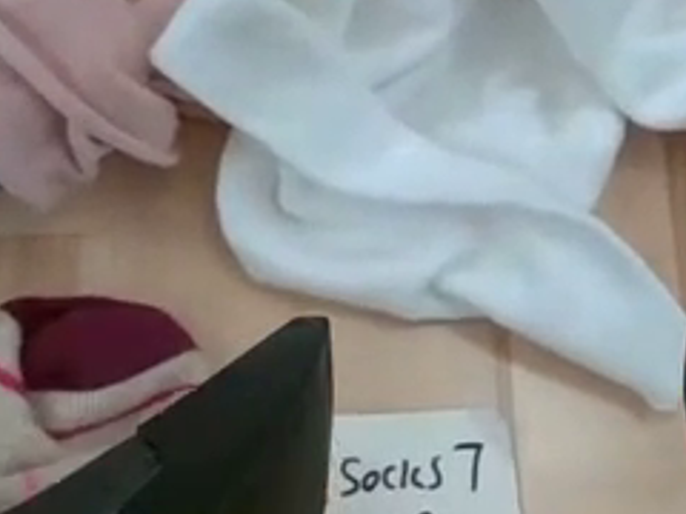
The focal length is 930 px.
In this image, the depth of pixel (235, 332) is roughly 0.21 metres.
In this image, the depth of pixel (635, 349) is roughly 0.20 metres.
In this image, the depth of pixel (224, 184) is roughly 0.20 metres.
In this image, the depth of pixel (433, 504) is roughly 0.20 metres.
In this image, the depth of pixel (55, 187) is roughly 0.19 metres.
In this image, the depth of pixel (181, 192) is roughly 0.21 metres.
